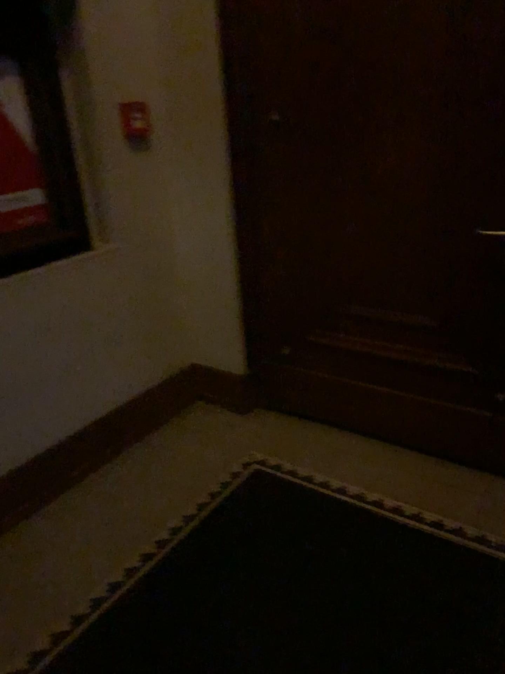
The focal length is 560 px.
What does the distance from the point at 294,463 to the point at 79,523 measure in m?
0.95

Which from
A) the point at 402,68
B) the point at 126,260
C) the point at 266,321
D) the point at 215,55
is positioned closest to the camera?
the point at 402,68

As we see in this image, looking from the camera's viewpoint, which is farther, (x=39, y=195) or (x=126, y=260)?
(x=126, y=260)

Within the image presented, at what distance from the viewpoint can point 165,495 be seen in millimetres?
2381

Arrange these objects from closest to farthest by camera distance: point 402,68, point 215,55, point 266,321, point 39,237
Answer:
point 402,68 → point 39,237 → point 215,55 → point 266,321

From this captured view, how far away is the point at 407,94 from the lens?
2.05 m

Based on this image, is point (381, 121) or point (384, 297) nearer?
point (381, 121)

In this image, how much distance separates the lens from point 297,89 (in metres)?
2.28

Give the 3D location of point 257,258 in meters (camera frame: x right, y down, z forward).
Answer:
(0.03, -0.35, 2.72)

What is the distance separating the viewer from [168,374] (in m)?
2.99

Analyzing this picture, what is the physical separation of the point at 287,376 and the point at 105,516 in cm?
109

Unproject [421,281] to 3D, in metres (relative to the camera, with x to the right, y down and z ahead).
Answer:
(0.69, -0.20, 2.28)

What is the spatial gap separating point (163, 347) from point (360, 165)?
136 centimetres

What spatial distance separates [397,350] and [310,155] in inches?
36.0

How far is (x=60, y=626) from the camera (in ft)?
5.90

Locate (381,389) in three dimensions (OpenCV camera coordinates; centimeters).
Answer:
(59, 27, 255)

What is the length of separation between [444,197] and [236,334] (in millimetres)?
1233

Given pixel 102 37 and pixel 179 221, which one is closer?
pixel 102 37

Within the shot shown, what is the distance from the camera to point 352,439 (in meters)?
2.65

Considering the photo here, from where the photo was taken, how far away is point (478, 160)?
1979mm

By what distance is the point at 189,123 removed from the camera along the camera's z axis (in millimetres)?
2557

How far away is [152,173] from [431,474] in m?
1.84

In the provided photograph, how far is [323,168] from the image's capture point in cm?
234
